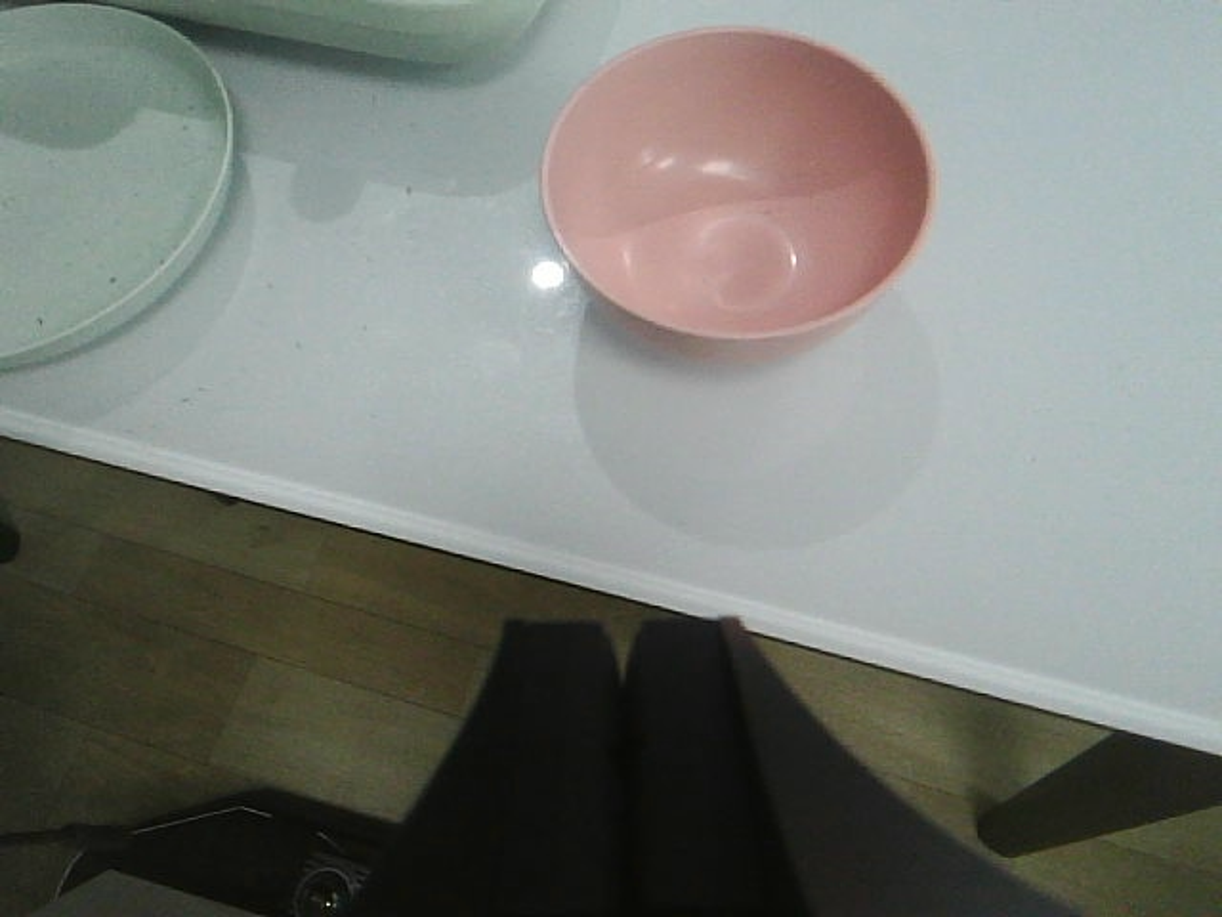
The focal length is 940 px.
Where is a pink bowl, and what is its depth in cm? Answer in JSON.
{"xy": [739, 180], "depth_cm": 38.5}
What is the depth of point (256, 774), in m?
1.052
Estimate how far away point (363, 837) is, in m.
0.963
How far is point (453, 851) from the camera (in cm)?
7.1
